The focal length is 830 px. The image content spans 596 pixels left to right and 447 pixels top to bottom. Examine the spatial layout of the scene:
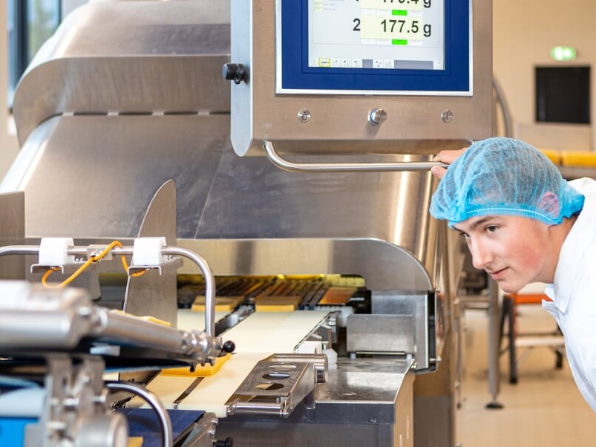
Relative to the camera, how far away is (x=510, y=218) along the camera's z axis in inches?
55.6

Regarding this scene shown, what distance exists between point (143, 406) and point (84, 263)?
0.25m

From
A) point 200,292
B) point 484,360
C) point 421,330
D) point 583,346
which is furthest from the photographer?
point 484,360

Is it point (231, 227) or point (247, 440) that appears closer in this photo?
point (247, 440)

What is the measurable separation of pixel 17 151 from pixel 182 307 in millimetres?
3210

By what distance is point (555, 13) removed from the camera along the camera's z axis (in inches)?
429

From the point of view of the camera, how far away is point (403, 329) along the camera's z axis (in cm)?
182

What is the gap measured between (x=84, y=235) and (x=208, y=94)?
1.73ft

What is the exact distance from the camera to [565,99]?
11.1 metres

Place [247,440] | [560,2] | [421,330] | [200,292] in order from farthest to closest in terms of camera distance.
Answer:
[560,2], [200,292], [421,330], [247,440]

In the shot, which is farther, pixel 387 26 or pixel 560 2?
pixel 560 2

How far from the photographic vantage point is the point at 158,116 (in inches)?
92.8

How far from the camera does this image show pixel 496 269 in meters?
1.43

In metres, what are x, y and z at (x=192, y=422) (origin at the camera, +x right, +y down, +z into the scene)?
(-0.15, 0.28, 1.19)

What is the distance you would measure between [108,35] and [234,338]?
1.09 meters

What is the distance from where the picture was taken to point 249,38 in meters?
1.61

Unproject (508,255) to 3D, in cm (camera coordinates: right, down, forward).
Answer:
(36, 5, 141)

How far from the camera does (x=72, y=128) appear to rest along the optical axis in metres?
2.37

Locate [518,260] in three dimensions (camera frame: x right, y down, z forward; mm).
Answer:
(376, 64, 1414)

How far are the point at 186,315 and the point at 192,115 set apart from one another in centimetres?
60

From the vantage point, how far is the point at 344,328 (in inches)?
79.7

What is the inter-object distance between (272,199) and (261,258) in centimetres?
18
